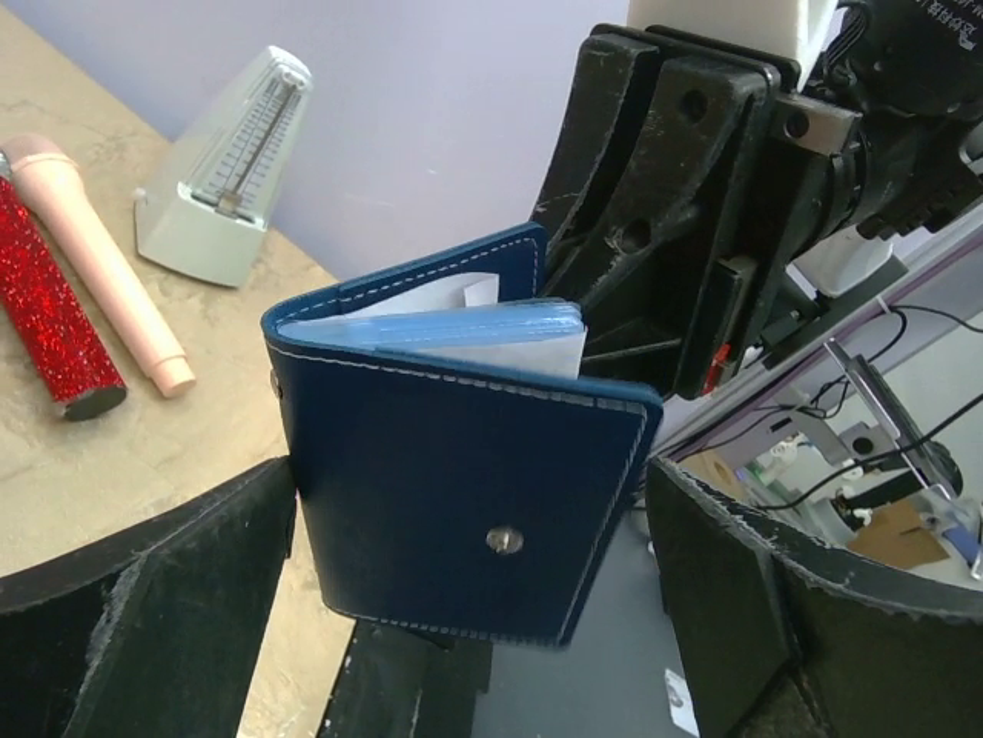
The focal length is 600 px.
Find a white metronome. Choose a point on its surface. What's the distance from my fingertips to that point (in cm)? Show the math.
Where the fingertips would meet: pixel (468, 473), depth ≈ 14.8 cm
White metronome: pixel (203, 208), depth ≈ 50.3 cm
Forward = object depth - fingertip depth = 50.3 - 14.8 = 35.5 cm
Right of the fingertips ≈ -24.4 cm
Down from the fingertips ≈ -16.4 cm
Total distance = √(forward² + right² + down²) = √(35.5² + (-24.4)² + (-16.4)²) = 46.1 cm
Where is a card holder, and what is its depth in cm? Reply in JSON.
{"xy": [466, 488], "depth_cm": 12.3}
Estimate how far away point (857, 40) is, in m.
0.19
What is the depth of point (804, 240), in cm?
19.9
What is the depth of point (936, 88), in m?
0.18
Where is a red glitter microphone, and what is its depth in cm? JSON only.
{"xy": [66, 349], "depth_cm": 37.4}
